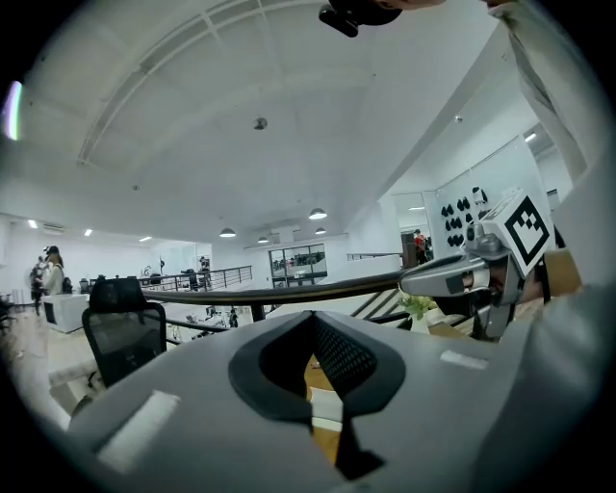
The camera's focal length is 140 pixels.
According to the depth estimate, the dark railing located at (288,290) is 67 centimeters from the camera.
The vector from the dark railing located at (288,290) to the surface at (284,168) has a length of 333 centimeters.
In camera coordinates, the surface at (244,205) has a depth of 456 centimeters.
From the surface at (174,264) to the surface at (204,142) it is 390 centimeters.
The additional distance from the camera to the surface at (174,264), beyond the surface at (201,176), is 83 centimeters.
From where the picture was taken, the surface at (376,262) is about 215 centimeters away.
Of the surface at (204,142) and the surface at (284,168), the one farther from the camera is the surface at (284,168).
